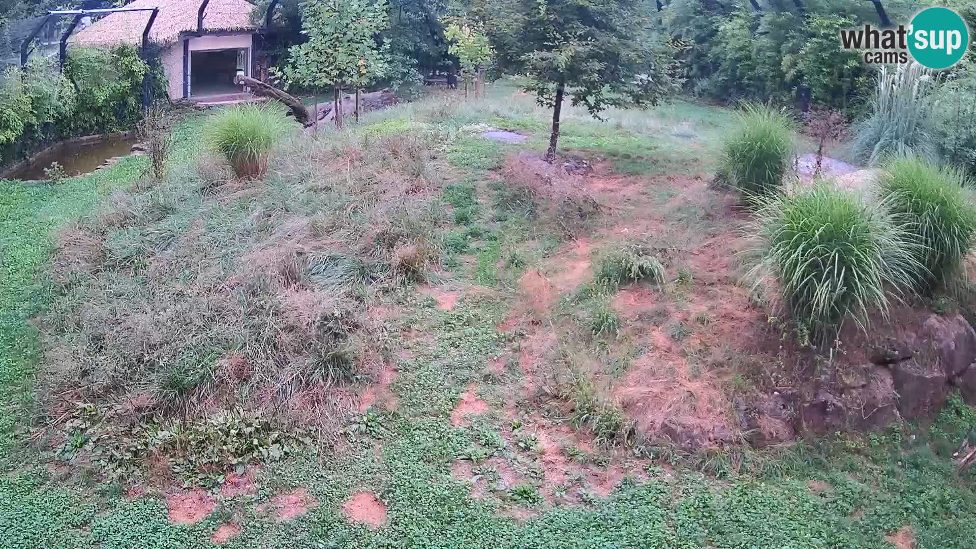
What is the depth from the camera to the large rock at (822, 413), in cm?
486.3
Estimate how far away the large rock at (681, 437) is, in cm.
467.2
